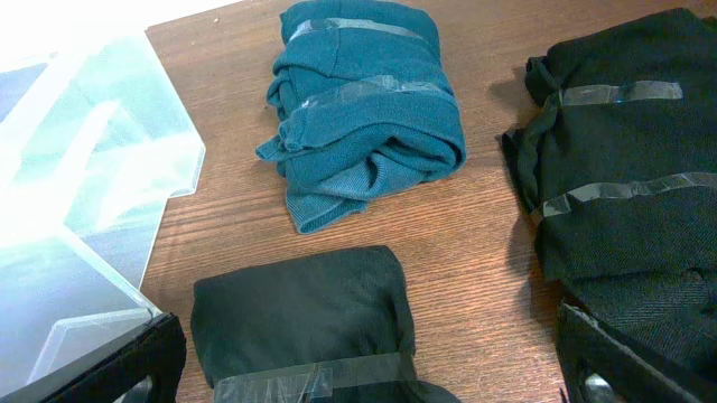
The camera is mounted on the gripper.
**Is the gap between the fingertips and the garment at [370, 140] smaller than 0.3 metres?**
Yes

